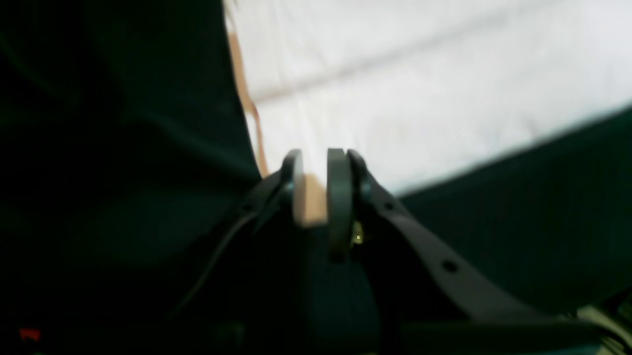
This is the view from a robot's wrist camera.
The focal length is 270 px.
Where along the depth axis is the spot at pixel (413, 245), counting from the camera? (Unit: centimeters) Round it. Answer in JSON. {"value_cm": 7}
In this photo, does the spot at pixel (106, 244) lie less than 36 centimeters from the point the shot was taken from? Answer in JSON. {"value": true}
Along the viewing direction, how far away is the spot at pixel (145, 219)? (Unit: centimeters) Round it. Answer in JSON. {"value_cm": 17}
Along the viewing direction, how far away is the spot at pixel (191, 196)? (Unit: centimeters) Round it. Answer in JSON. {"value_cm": 17}
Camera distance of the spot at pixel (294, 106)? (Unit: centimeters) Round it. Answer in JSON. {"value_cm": 16}
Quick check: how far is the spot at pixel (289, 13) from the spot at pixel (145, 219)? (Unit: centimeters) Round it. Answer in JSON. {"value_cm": 16}
